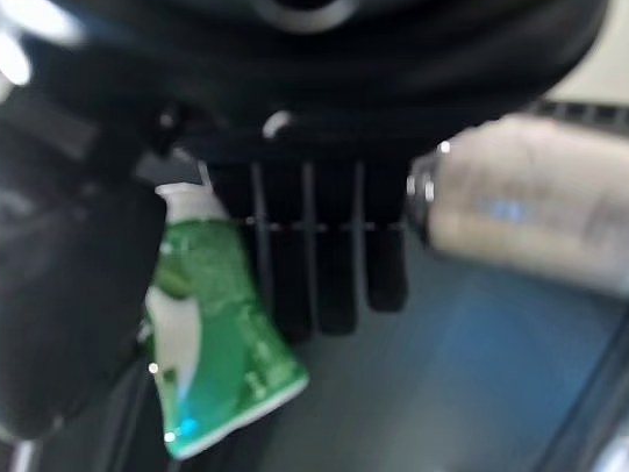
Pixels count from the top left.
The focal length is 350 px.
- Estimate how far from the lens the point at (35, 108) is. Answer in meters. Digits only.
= 0.058
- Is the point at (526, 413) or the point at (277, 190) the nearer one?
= point at (277, 190)
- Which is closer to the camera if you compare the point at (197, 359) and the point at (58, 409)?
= point at (58, 409)
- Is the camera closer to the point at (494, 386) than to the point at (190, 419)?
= No.
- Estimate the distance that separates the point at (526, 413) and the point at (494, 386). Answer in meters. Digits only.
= 0.031
